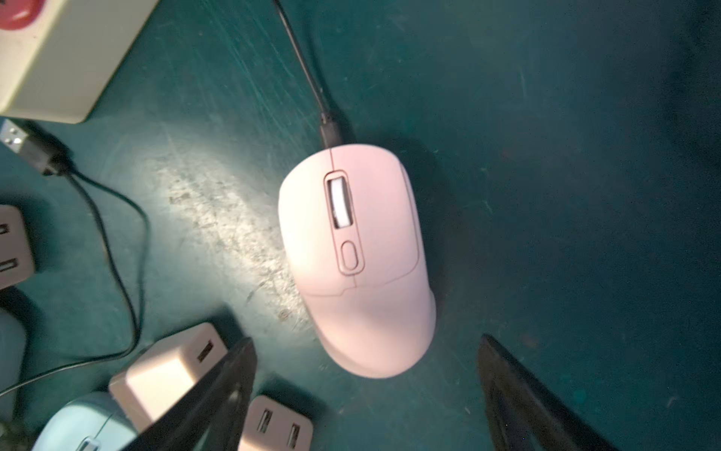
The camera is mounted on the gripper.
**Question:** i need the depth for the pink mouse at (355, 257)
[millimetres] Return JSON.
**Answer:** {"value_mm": 97}

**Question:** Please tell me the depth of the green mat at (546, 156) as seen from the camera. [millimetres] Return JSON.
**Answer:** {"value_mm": 119}

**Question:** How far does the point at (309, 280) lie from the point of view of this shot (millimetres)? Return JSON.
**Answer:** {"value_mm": 100}

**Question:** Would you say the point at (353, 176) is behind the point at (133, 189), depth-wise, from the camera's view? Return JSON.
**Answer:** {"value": false}

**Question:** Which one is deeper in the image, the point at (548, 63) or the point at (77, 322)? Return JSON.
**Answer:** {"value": "point at (77, 322)"}

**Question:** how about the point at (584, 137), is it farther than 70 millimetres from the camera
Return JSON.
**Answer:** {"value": true}

